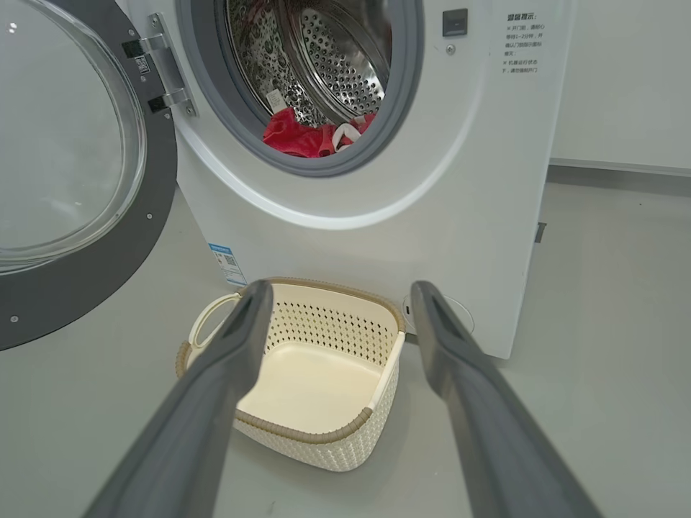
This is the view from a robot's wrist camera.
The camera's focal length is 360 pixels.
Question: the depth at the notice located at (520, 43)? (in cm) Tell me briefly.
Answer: The distance between the lens and the notice located at (520, 43) is 31.0 centimeters.

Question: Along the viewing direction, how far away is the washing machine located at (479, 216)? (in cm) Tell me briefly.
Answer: The camera sees the washing machine located at (479, 216) at a depth of 41.6 centimeters.

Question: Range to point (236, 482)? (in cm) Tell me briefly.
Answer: Measured from the camera, point (236, 482) is 45.4 centimeters away.

